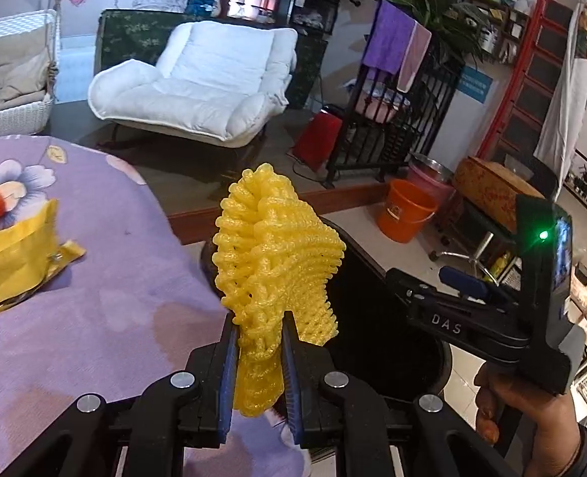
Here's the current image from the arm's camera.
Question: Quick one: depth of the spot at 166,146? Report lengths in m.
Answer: About 1.451 metres.

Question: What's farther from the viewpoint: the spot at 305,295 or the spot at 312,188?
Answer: The spot at 312,188.

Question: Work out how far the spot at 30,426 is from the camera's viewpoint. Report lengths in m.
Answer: About 0.099 metres.

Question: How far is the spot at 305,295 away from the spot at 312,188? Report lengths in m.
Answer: About 1.407 metres.

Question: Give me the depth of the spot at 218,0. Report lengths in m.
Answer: About 1.968 metres.

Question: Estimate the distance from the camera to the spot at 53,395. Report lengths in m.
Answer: About 0.121 metres.

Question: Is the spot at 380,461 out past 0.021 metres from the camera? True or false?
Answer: True.

